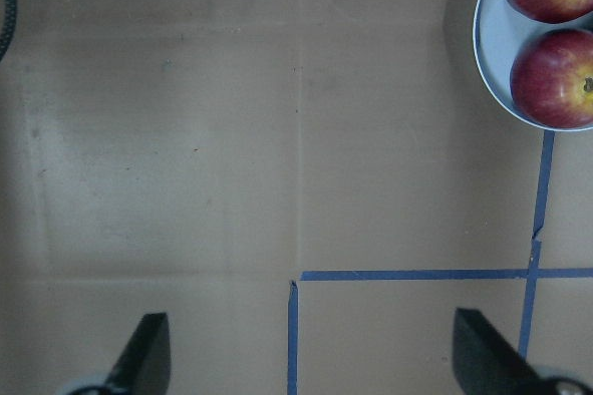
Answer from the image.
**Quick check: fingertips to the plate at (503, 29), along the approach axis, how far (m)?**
0.261 m

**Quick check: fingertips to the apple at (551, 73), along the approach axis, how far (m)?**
0.209 m

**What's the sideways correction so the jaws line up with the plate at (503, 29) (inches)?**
right: 7.3 in

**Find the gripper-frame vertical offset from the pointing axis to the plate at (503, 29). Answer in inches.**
up: 5.4 in

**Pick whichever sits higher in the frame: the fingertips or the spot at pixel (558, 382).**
the fingertips

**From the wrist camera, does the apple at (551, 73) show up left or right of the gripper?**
right

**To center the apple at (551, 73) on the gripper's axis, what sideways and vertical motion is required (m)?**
right: 0.200 m / up: 0.097 m

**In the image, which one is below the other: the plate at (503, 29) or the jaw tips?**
the jaw tips

